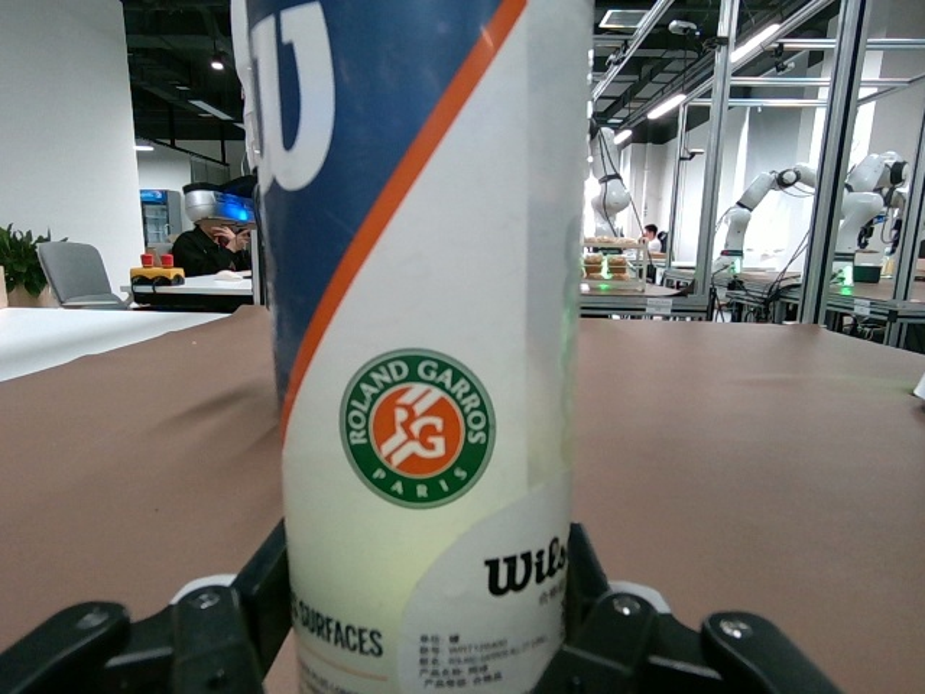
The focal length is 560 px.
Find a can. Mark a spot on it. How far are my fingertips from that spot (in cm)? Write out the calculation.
Where the fingertips would meet: pixel (431, 565), depth: about 16.4 cm
Can: pixel (422, 169), depth: about 9.1 cm
Ahead = object depth - fingertip depth = 9.1 - 16.4 = -7.3 cm
Right of the fingertips: about 0.3 cm
Down from the fingertips: about -9.2 cm
Total distance = sqrt(ahead^2 + right^2 + down^2) = sqrt((-7.3)^2 + 0.3^2 + (-9.2)^2) = 11.7 cm
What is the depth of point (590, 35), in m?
0.10
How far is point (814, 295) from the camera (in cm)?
120.1
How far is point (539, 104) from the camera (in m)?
0.10
